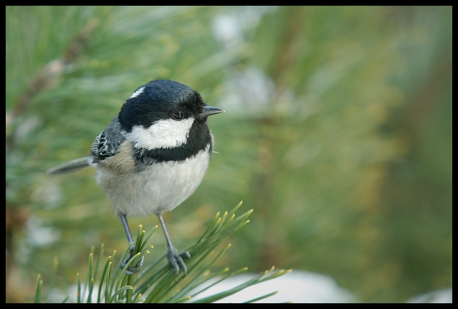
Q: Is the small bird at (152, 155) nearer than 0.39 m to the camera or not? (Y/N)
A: Y
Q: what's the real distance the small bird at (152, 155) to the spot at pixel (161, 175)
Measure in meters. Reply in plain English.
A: Around 0.009 m.
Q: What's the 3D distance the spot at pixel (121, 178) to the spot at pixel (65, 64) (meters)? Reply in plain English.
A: It's about 0.052 m.
